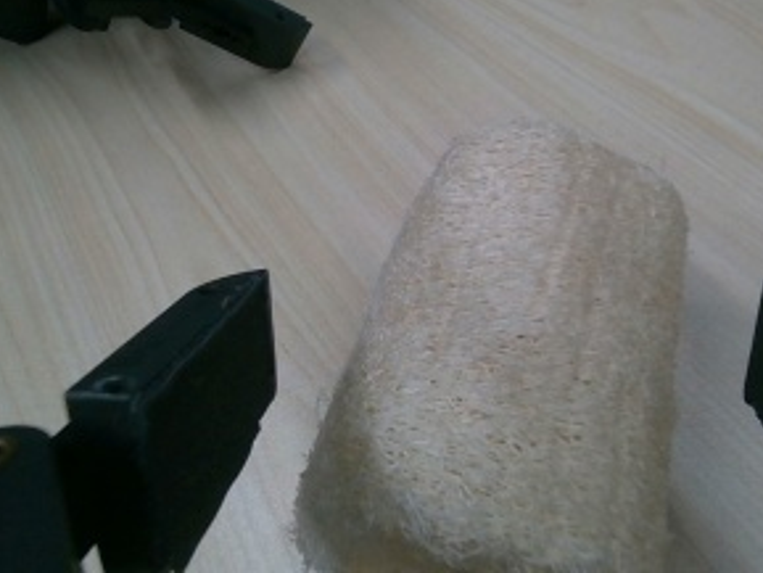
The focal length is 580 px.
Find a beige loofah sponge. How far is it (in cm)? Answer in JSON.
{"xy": [529, 336], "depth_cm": 9.0}
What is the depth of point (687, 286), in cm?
15.3
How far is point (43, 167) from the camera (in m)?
0.215
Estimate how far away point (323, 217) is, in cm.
18.2
